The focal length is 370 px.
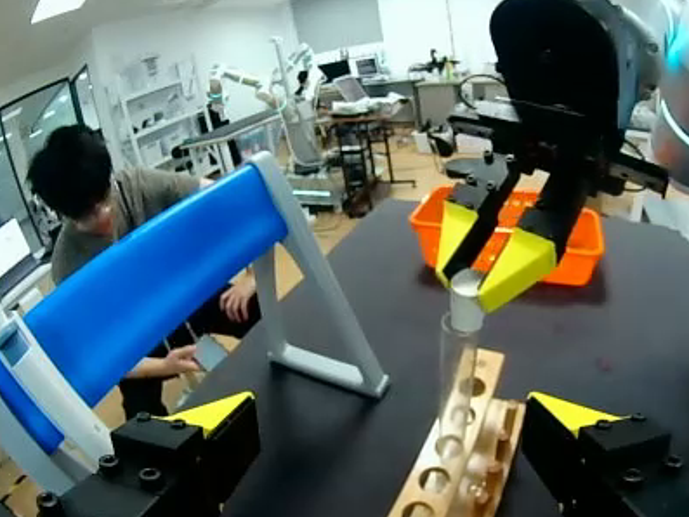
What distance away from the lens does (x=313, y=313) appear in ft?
1.799

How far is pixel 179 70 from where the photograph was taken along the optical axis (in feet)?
13.526

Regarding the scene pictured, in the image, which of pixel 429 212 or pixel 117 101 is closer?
pixel 429 212

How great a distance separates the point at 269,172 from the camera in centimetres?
30.4

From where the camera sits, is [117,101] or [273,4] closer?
[117,101]

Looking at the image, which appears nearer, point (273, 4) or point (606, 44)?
point (606, 44)

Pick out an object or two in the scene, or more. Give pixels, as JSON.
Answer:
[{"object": "tube", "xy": [455, 373]}]

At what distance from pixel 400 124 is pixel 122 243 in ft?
17.002

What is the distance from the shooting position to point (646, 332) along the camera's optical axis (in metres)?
0.354

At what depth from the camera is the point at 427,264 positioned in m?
0.594

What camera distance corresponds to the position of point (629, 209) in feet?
6.027

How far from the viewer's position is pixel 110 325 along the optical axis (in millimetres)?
195

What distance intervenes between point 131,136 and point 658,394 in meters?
4.609

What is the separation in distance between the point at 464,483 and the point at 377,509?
8.2cm

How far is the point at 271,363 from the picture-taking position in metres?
0.473

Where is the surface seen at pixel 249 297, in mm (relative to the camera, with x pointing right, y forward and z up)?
(-281, 1056, -113)

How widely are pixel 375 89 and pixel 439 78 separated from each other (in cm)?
150.8

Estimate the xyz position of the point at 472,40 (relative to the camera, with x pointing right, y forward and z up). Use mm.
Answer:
(1645, 4128, 2965)
